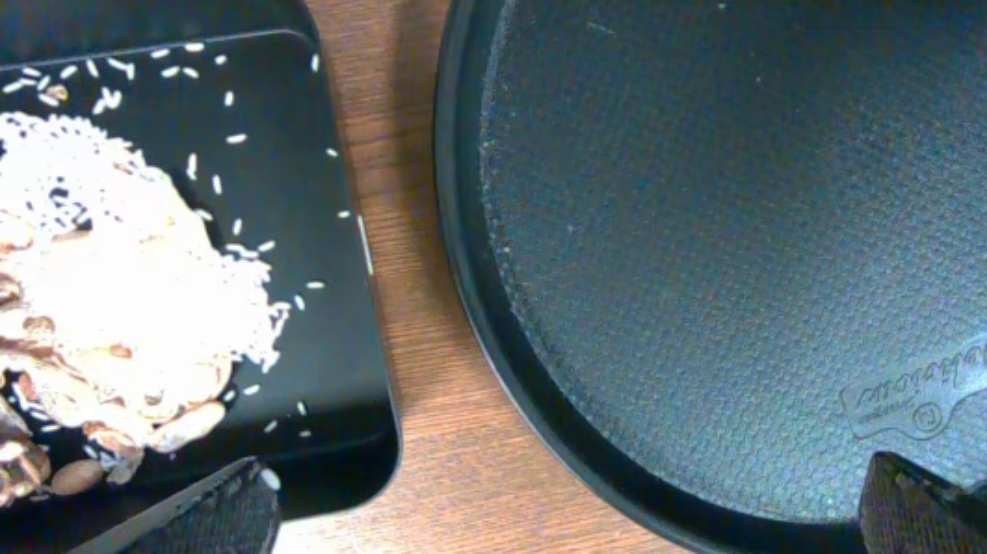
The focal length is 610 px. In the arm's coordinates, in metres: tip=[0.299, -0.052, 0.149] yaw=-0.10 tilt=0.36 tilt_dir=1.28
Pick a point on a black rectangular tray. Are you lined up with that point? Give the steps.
Black rectangular tray: pixel (333, 164)
Going straight down, the gripper lands at: (543, 320)
Error right in the picture ≈ -0.083 m
Error up in the picture ≈ 0.063 m
Picture right, in the arm's axes = (cos(yaw), sin(yaw)) = (cos(-0.10), sin(-0.10)) = (0.995, -0.100)
Picture up, in the arm's axes = (-sin(yaw), cos(yaw)) = (0.100, 0.995)
Move = error right * picture right + error up * picture up = -0.083 * (0.995, -0.100) + 0.063 * (0.100, 0.995) = (-0.076, 0.071) m
New position = tip + move = (0.299, -0.052) + (-0.076, 0.071) = (0.223, 0.019) m
Distance to move = sqrt((-0.076)^2 + 0.071^2) = 0.104 m
Lined up (within 0.02 m)? 0.104 >= 0.02, so no
